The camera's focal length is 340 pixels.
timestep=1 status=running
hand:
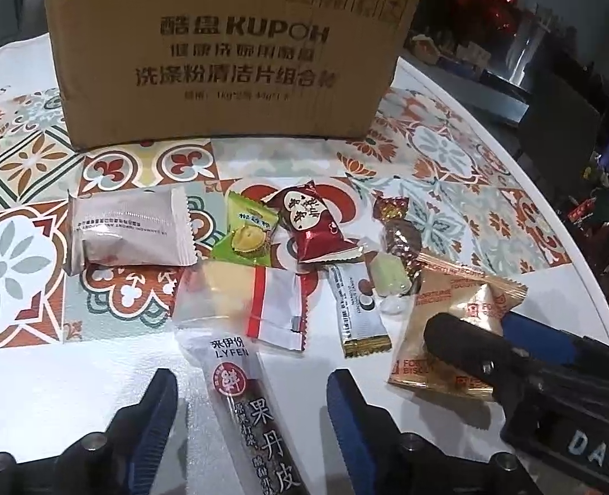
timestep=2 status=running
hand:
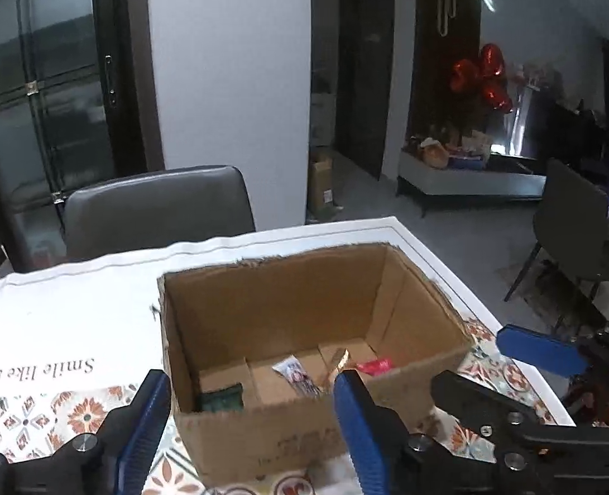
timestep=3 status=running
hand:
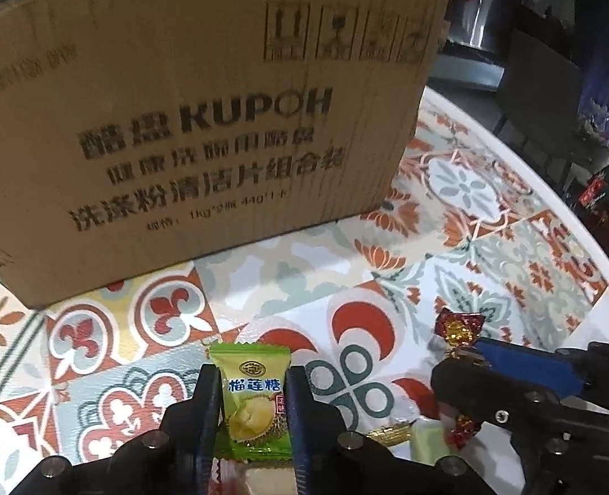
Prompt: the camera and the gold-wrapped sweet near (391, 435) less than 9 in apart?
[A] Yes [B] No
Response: [A] Yes

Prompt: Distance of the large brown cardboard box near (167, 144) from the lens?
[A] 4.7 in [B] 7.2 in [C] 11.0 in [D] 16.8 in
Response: [A] 4.7 in

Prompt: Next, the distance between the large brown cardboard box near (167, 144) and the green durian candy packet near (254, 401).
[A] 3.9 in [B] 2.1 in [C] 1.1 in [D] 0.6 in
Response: [A] 3.9 in

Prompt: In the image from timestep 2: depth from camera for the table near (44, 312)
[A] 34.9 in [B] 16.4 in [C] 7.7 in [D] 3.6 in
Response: [B] 16.4 in

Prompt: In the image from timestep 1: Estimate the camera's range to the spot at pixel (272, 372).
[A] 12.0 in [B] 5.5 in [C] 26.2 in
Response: [B] 5.5 in

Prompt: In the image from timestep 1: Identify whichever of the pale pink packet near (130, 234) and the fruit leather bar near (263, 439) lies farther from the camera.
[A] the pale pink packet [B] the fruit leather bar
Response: [A] the pale pink packet

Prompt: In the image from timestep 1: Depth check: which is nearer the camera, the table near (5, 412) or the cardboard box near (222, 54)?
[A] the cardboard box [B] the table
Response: [B] the table

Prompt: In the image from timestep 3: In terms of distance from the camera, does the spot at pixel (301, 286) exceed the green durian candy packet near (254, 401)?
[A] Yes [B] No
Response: [A] Yes

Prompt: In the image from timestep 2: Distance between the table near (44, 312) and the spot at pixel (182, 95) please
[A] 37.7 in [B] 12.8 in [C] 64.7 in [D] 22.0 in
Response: [A] 37.7 in

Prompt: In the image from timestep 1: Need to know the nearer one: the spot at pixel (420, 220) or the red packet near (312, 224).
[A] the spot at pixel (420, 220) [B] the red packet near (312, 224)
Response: [B] the red packet near (312, 224)

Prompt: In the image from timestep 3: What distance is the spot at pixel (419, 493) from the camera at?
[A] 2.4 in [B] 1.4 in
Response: [A] 2.4 in

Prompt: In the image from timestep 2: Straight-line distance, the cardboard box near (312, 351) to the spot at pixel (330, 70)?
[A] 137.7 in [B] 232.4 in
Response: [A] 137.7 in

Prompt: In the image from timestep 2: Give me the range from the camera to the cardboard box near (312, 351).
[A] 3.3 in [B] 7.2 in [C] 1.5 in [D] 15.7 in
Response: [D] 15.7 in

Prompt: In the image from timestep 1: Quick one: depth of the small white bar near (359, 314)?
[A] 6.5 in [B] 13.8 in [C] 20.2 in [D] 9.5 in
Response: [A] 6.5 in

